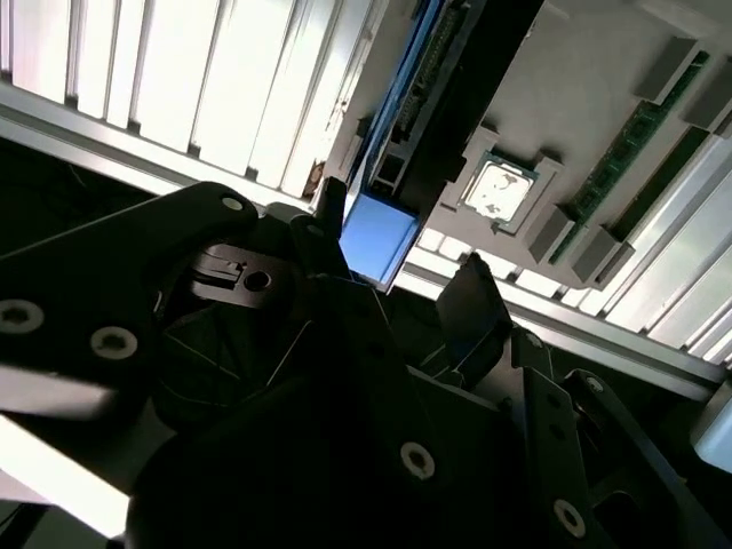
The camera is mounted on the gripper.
Quick one: depth of the spot at (619, 323)? I need it in mm. Leave out the unit.
348
Quick one: depth of the spot at (630, 169)? I need it in mm. Leave out the unit.
281
Quick one: depth of the spot at (694, 309)? I need it in mm. Leave out the unit.
339
Quick one: depth of the spot at (496, 241)? I need it in mm. Leave out the unit.
308
Quick one: depth of the spot at (18, 293)? I need it in mm. Leave out the unit.
62
Quick one: depth of the spot at (439, 480)? I need it in mm. Leave out the unit.
63
